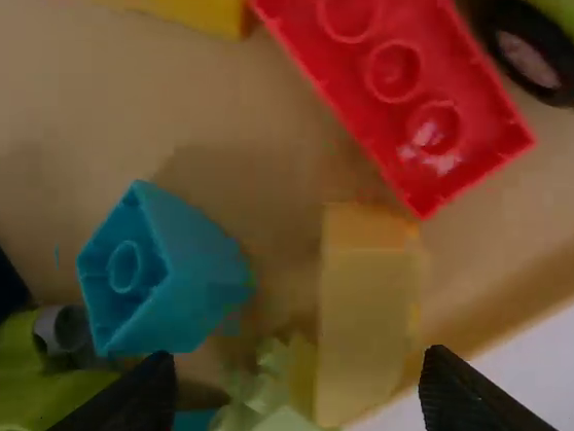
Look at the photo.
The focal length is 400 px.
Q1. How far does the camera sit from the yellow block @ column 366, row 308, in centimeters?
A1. Approximately 8.8 centimeters

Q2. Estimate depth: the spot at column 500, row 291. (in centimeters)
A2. Approximately 11.1 centimeters

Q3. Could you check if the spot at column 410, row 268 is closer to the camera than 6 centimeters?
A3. No

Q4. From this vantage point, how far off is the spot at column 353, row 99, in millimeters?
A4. Approximately 93 millimeters

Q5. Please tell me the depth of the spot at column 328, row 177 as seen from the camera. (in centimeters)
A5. Approximately 10.9 centimeters

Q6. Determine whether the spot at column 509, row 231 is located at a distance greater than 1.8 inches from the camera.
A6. Yes

